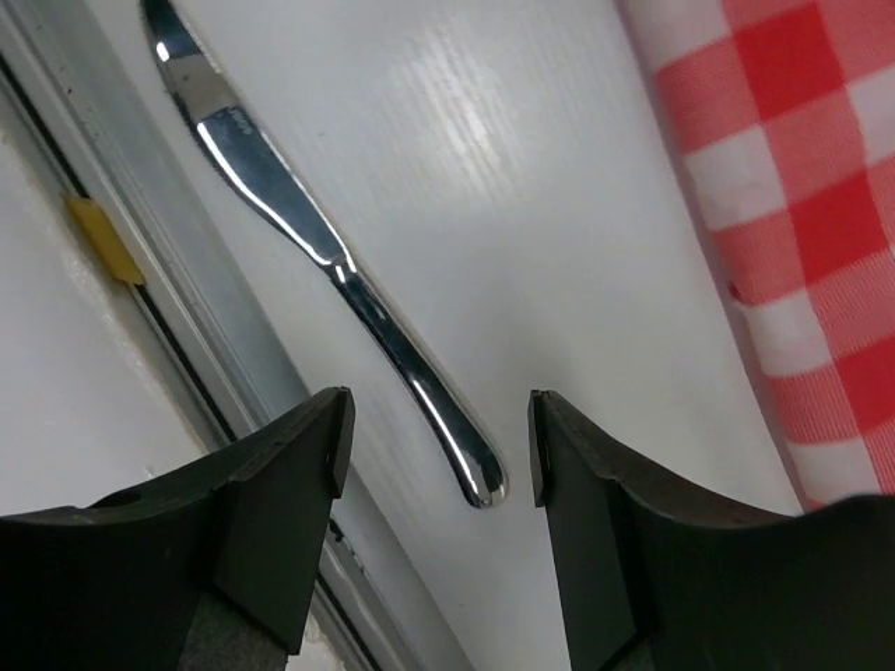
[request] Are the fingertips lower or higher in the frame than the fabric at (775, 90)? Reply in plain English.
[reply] The fingertips are lower in the frame.
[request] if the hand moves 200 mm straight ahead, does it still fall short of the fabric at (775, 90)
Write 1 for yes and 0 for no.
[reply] 0
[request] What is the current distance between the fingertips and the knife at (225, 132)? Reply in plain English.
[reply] The distance from the fingertips to the knife at (225, 132) is 126 mm.
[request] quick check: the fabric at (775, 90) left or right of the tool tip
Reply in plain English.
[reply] The fabric at (775, 90) lies to the gripper's right.
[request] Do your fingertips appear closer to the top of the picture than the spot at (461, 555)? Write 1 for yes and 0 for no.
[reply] 1.
